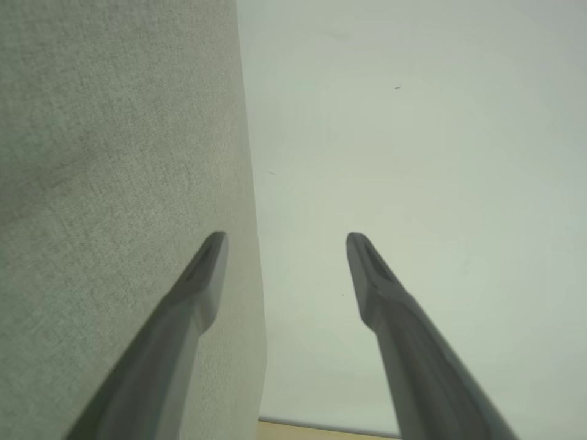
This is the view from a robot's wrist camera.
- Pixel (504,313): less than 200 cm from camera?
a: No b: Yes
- b
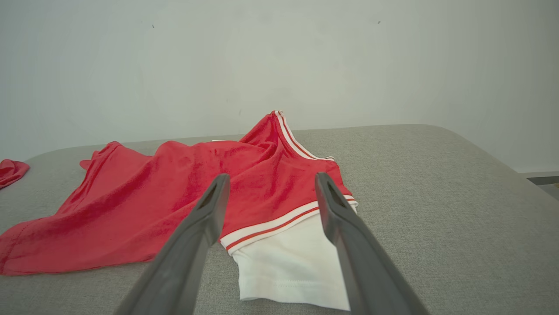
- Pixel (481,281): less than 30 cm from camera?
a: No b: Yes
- b
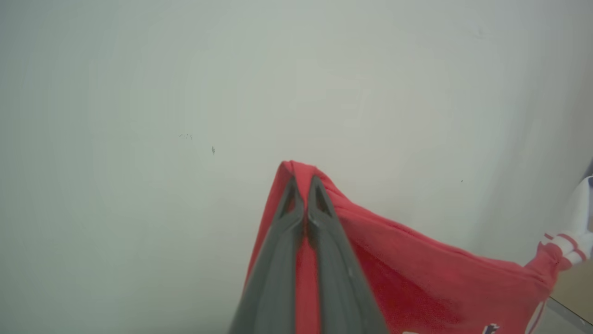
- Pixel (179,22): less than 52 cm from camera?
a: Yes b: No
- a
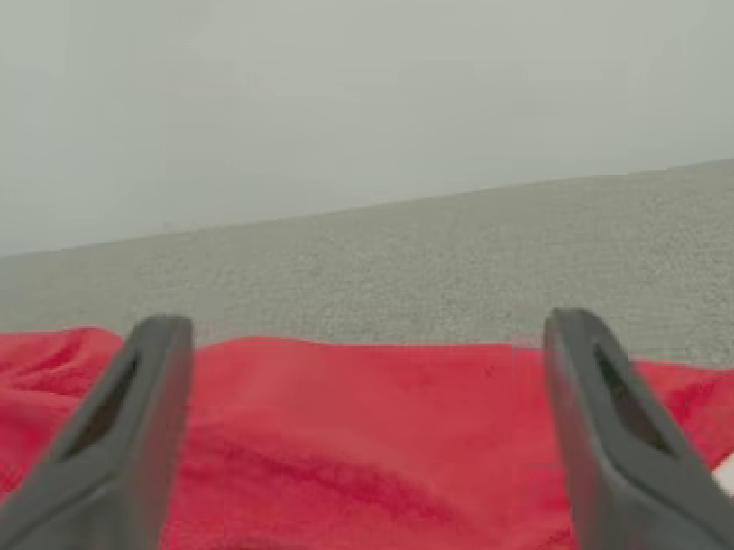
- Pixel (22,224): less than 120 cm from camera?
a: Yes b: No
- a
